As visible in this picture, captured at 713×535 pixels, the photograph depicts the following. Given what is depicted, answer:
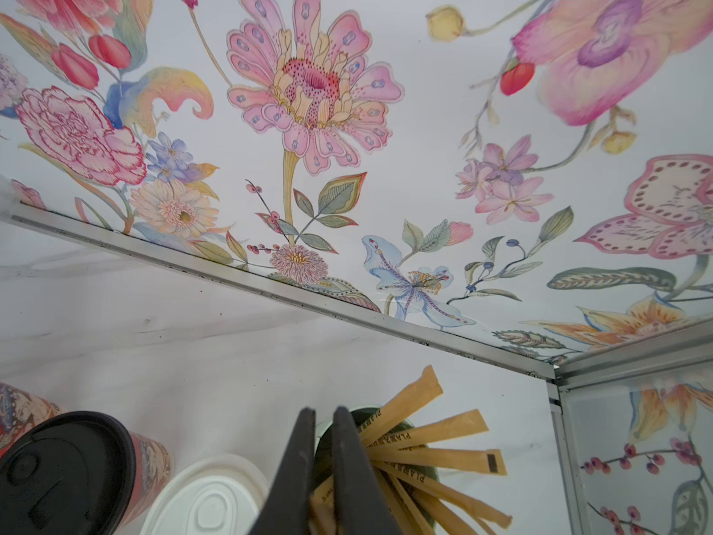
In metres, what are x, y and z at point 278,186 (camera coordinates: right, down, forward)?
(-0.094, -0.090, 0.342)

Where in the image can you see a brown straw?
(324, 491)

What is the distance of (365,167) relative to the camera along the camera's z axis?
0.993ft

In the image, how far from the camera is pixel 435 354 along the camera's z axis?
0.479 m

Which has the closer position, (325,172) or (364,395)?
(325,172)

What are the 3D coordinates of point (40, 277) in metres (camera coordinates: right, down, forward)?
(-0.452, 0.014, 0.376)

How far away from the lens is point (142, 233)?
0.450 metres

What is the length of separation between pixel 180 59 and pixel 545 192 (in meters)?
0.345

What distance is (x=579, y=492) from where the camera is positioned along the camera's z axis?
487 millimetres

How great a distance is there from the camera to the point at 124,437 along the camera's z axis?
0.200 meters

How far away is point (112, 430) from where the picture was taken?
0.198 metres

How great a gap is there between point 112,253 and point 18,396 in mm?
245

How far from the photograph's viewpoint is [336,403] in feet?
1.341

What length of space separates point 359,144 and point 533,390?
43.7 cm

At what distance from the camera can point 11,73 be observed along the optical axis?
0.868 ft

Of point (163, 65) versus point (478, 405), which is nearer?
point (163, 65)

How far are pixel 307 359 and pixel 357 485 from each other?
374mm

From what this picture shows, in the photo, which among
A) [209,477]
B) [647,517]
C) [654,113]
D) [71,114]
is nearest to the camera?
[209,477]
